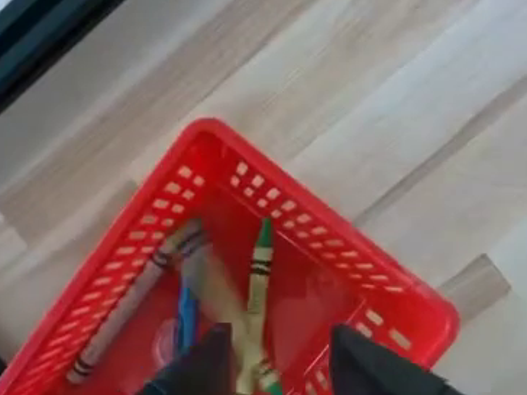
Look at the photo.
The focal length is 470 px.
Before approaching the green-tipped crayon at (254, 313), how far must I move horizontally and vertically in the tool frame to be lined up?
0.4 cm to the left, 3.5 cm down.

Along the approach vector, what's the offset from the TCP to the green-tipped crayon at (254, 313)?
9.0 cm.

